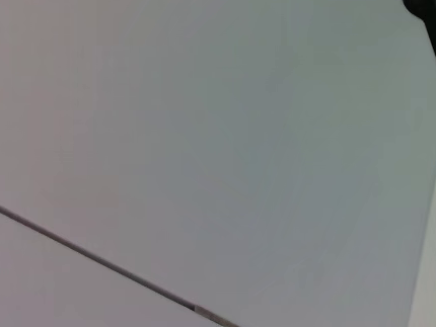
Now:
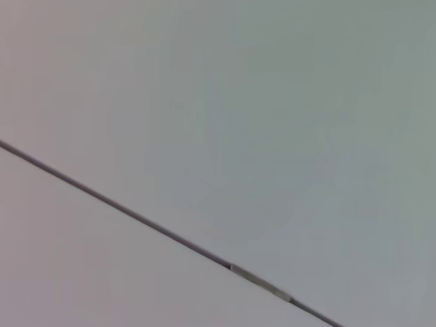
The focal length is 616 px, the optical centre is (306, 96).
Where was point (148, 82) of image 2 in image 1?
[140, 120]
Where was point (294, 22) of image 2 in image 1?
[278, 61]
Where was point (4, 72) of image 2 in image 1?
[2, 113]
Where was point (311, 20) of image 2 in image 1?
[294, 59]
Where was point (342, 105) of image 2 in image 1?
[324, 139]
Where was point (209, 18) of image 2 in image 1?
[198, 58]
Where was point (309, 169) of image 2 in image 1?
[294, 201]
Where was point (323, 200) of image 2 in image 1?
[307, 231]
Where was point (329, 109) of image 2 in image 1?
[311, 143]
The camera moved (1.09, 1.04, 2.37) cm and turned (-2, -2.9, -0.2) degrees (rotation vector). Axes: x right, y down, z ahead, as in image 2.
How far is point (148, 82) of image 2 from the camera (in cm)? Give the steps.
Match in image 1: (140, 120)
Lens distortion: small
Corrected for the turn = (140, 120) rotated by (2, 2.9, 0.2) degrees = (173, 98)
Shift in x = 173 − 148 = 25 px
Pixels from centre = 173 − 306 = -133 px
Depth = (focal length × move right − pixels from centre × move ahead) / shift = (616 × 1.09 − (-133) × 2.37) / 25 = (671.44 − (-315.21)) / 25 = 986.65 / 25 = 39.5 cm
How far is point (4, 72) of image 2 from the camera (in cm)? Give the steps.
Match in image 1: (2, 113)
Lens distortion: small
Corrected for the turn = (2, 113) rotated by (2, 2.9, 0.2) degrees = (40, 90)
Shift in x = 40 − 4 = 36 px
Pixels from centre = 40 − 306 = -266 px
Depth = (focal length × move right − pixels from centre × move ahead) / shift = (616 × 1.09 − (-266) × 2.37) / 36 = (671.44 − (-630.42)) / 36 = 1301.86 / 36 = 36.2 cm
